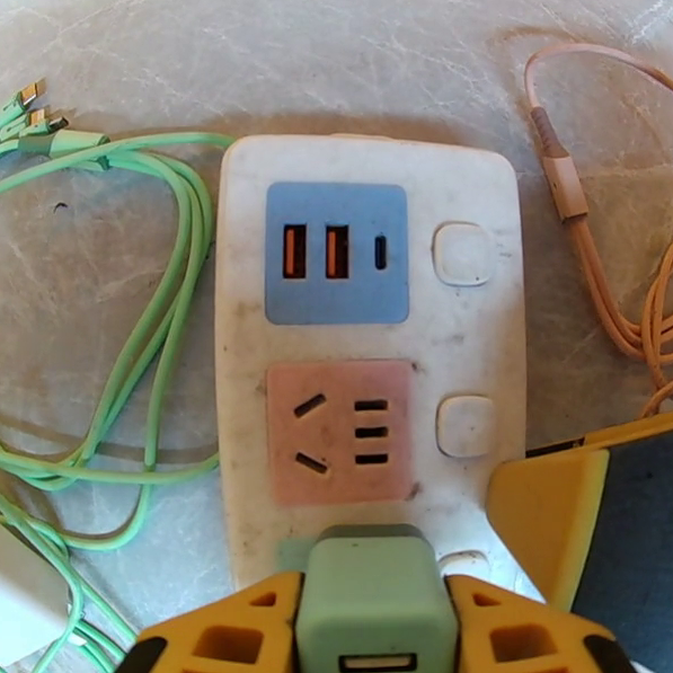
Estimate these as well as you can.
Query: If a loop walks image rows from top to bottom, which of the green plug or the white power strip does it hit last?
Result: The green plug.
Query: In the camera image, which way does the gripper travel when it goes straight from the white power strip over to the pink socket: left or right?
Result: Left.
Query: Which direction of camera yaw, right or left, would take the white power strip farther from the middle of the image?
Result: Left.
Query: Picture a shutter sliding up over the image from the bottom. Which gets covered first: the green plug or the white power strip?
Result: The green plug.
